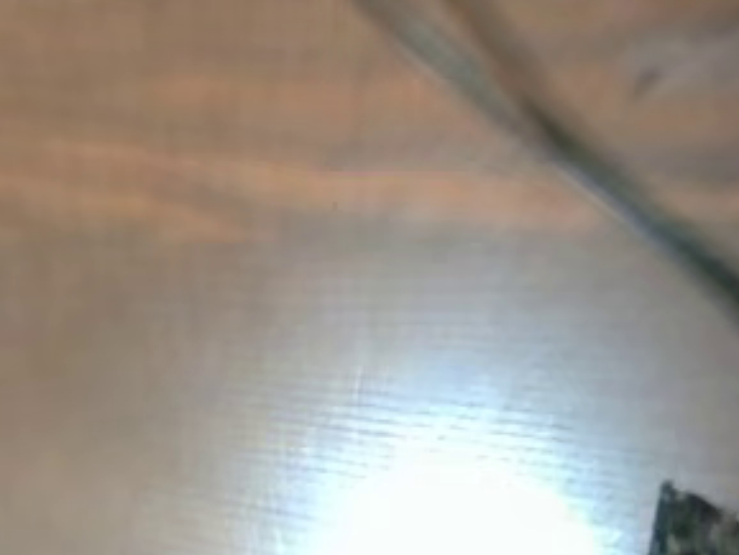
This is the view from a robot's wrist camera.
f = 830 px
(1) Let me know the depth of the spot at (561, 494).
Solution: 23.2 cm
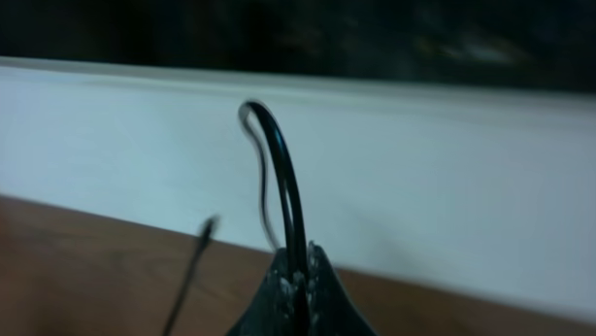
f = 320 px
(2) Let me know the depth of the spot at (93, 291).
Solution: 61.1 cm
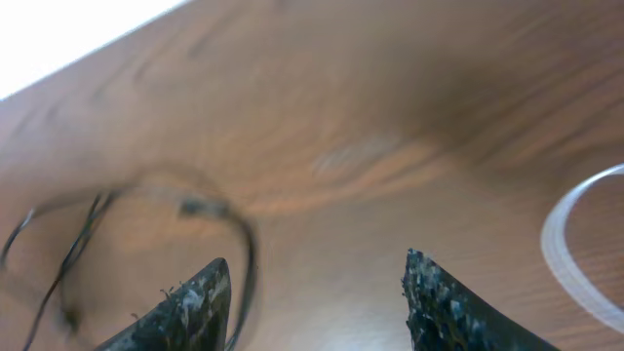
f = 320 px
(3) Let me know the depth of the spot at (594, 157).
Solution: 23.0 cm
